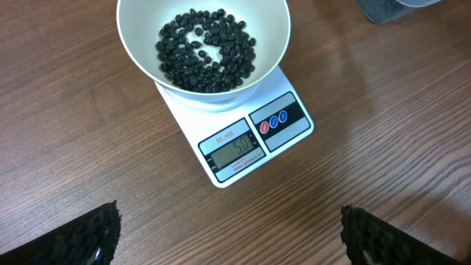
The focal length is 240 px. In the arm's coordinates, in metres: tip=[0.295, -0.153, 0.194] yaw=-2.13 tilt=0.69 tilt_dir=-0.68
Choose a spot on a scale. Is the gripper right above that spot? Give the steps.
Scale: at (241, 131)
Going straight down, the gripper lands at: (218, 198)
Error right in the image ≈ 0.025 m
Error up in the image ≈ 0.081 m
Image right, in the arm's axes = (cos(yaw), sin(yaw)) = (cos(-2.13), sin(-2.13)) = (-0.531, -0.848)
Image up, in the arm's axes = (-sin(yaw), cos(yaw)) = (0.848, -0.531)
Move = error right * image right + error up * image up = 0.025 * (-0.531, -0.848) + 0.081 * (0.848, -0.531) = (0.055, -0.064) m
Goal = tip + move = (0.295, -0.153) + (0.055, -0.064) = (0.350, -0.217) m
Length of the move = sqrt(0.055^2 + (-0.064)^2) = 0.084 m
Lined up (within 0.02 m)? 0.084 >= 0.02, so no
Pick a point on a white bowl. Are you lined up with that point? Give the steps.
White bowl: at (143, 15)
Going straight down, the gripper lands at: (218, 198)
Error right in the image ≈ -0.088 m
Error up in the image ≈ 0.191 m
Image right, in the arm's axes = (cos(yaw), sin(yaw)) = (cos(-2.13), sin(-2.13)) = (-0.531, -0.848)
Image up, in the arm's axes = (-sin(yaw), cos(yaw)) = (0.848, -0.531)
Move = error right * image right + error up * image up = -0.088 * (-0.531, -0.848) + 0.191 * (0.848, -0.531) = (0.209, -0.027) m
Goal = tip + move = (0.295, -0.153) + (0.209, -0.027) = (0.504, -0.180) m
Length of the move = sqrt(0.209^2 + (-0.027)^2) = 0.211 m
Lined up (within 0.02 m)? 0.211 >= 0.02, so no
